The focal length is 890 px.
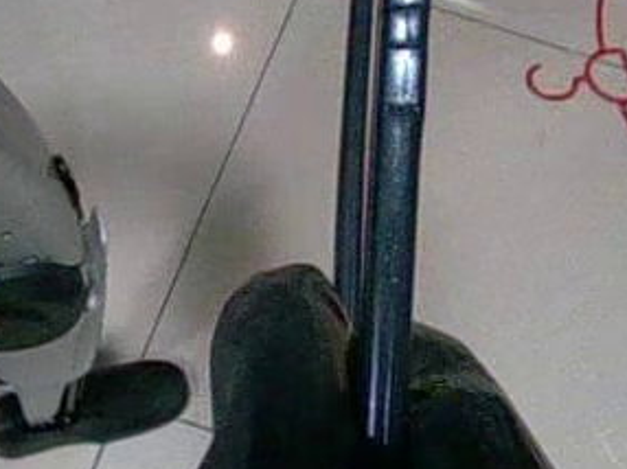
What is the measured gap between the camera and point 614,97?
3.392 ft

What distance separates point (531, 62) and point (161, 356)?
0.55m

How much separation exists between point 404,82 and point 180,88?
95.9 cm

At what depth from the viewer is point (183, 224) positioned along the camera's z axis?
93.8 centimetres

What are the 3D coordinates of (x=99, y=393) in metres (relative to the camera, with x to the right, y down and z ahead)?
(-0.198, 0.146, 0.800)

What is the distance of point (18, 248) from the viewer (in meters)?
0.49

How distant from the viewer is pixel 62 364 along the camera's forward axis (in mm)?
594

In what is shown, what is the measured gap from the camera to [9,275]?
499 mm

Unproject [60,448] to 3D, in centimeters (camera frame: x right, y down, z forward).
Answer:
(-24.1, 20.2, 81.8)

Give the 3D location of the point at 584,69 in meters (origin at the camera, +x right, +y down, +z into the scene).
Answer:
(0.312, -0.191, 1.049)

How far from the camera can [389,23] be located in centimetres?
8.4

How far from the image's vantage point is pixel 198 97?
1.01m

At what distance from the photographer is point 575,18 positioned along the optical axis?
1080 millimetres

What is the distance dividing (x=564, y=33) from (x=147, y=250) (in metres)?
0.56

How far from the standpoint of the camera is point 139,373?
82.3cm
